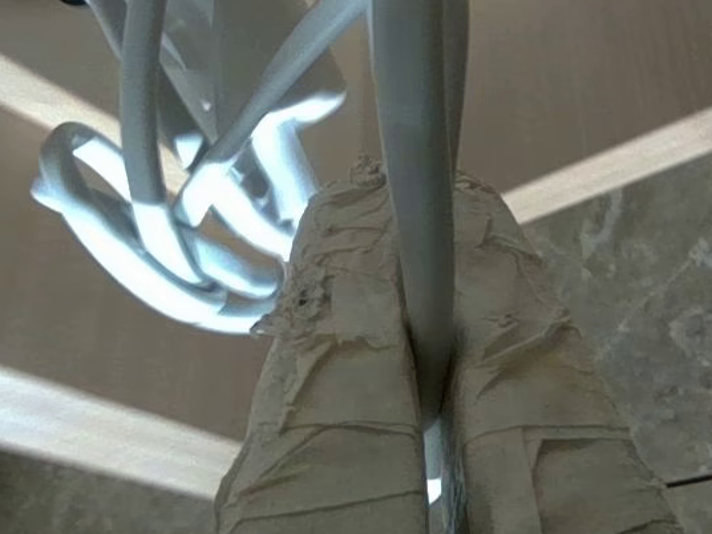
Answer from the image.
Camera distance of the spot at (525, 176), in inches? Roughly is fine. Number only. 11
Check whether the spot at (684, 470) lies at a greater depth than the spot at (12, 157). Yes.
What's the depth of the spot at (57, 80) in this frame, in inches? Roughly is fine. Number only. 9
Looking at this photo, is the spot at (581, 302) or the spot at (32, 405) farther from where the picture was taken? spot at (581, 302)
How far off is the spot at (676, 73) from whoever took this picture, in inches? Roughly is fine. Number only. 9
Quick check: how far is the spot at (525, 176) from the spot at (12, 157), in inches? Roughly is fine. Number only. 6
